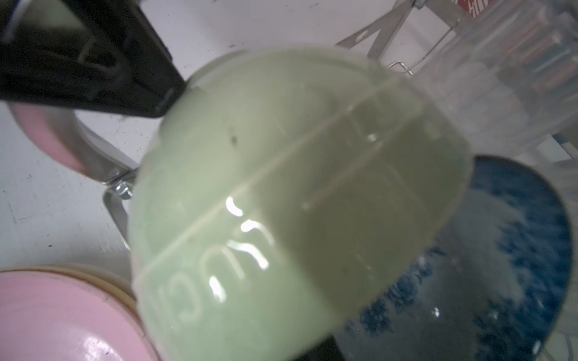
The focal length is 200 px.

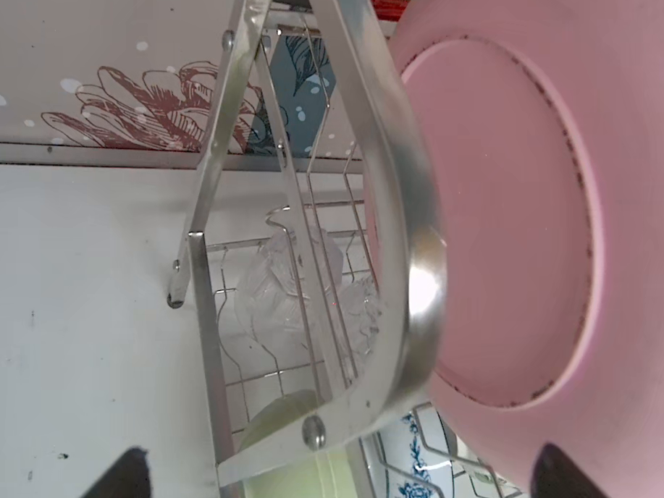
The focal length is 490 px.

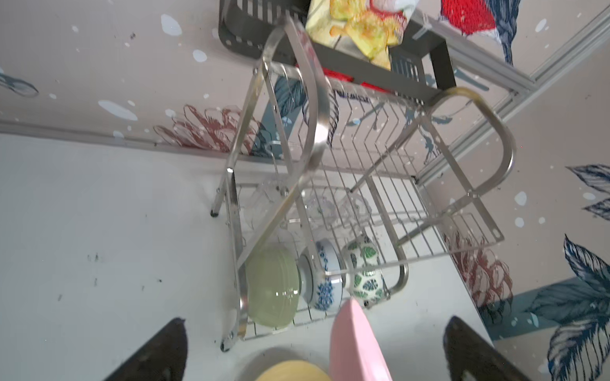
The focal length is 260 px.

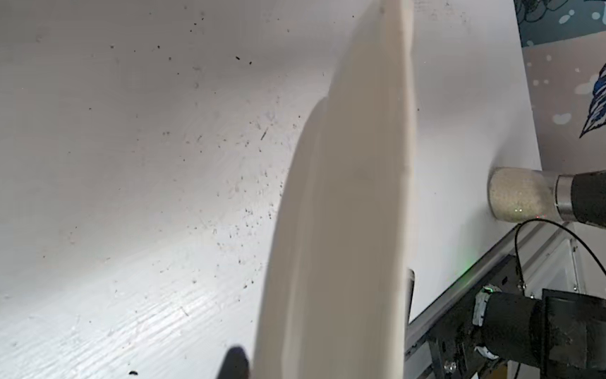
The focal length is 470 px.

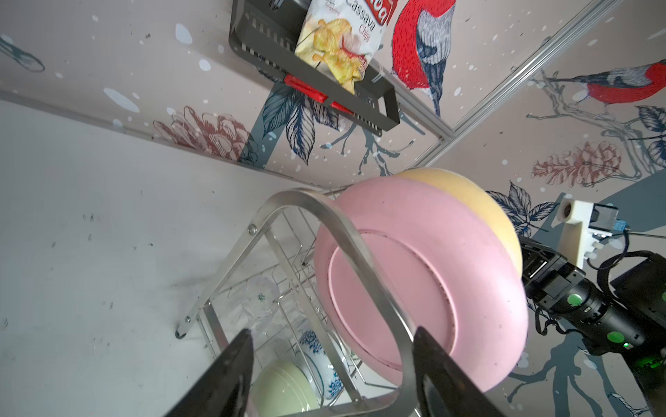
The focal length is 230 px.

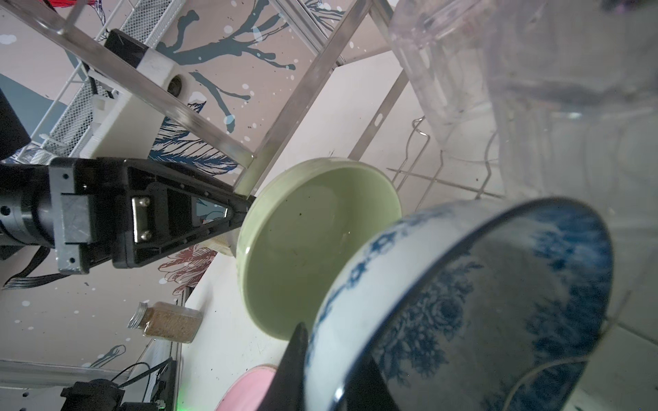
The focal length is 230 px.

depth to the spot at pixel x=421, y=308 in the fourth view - 20.1 in.
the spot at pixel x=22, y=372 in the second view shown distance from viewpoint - 16.8 in.
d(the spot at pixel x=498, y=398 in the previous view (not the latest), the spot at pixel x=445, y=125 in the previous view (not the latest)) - 32.0 in.
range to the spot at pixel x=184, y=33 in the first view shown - 8.6 in.
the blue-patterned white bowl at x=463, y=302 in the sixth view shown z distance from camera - 4.6 in.
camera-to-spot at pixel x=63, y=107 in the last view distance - 17.9 in.
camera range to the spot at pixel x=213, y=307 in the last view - 18.6 in.
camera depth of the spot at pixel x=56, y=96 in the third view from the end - 10.1 in.
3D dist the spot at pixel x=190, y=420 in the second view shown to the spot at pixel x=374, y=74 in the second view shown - 16.1 in.
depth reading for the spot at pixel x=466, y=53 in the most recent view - 4.4 in.
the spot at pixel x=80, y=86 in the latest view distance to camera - 18.0 in.
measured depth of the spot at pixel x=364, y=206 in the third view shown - 21.7 in.
